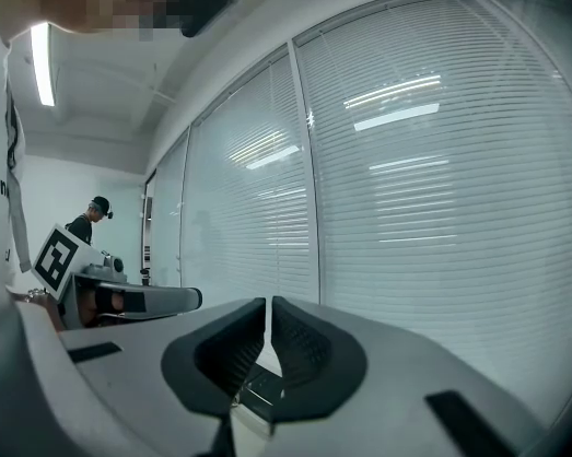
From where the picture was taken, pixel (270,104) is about 67.1 centimeters away.
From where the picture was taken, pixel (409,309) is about 37.1 centimeters away.
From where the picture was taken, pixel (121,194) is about 187.1 centimeters away.
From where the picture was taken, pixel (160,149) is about 171.4 centimeters away.
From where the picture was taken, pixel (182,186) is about 117.3 centimeters away.
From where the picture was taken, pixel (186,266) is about 107.2 centimeters away.
